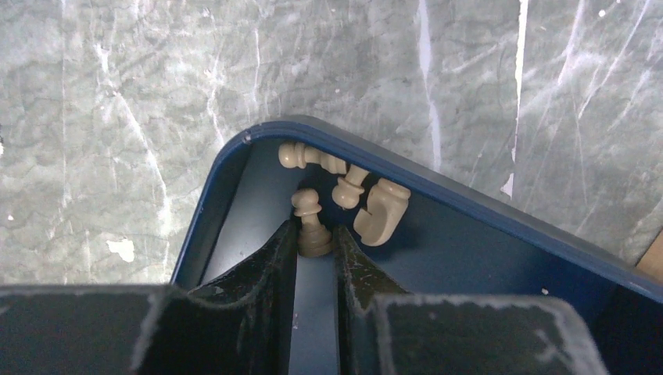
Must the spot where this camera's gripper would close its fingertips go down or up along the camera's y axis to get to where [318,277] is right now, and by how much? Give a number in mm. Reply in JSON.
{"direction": "down", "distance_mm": 24}

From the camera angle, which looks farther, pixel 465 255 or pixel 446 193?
pixel 465 255

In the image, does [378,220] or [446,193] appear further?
[378,220]

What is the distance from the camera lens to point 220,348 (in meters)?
0.04

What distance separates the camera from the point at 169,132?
5.70 inches

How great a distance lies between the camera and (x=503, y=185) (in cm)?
15.0

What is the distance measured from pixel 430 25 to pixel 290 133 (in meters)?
0.08

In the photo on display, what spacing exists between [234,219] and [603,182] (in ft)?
0.55

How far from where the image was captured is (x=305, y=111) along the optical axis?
14.3cm

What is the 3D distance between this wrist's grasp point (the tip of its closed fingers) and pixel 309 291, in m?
0.03

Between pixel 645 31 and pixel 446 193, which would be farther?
pixel 645 31

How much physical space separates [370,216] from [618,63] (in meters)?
0.12

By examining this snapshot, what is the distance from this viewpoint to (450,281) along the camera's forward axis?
15.9cm

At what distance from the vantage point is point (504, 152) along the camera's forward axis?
0.481 feet

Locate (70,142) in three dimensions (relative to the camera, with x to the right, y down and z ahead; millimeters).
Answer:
(-114, -21, 146)

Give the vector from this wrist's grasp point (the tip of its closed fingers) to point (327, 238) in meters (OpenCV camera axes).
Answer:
(0.005, 0.003, -0.008)

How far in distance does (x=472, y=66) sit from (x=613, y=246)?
0.11m

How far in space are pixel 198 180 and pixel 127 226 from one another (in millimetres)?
42

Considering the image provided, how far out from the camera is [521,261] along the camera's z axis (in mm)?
155

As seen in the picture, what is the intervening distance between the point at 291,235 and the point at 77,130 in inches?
4.18

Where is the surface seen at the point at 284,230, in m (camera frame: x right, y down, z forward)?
(-0.018, 0.016, 0.130)

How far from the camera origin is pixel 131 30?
13.5 centimetres

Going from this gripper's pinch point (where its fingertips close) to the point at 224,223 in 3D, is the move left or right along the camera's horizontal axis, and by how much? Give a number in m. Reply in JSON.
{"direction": "left", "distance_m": 0.041}

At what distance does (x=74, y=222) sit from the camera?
0.15 metres

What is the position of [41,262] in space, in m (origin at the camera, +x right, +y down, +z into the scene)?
(-0.139, 0.035, 0.160)
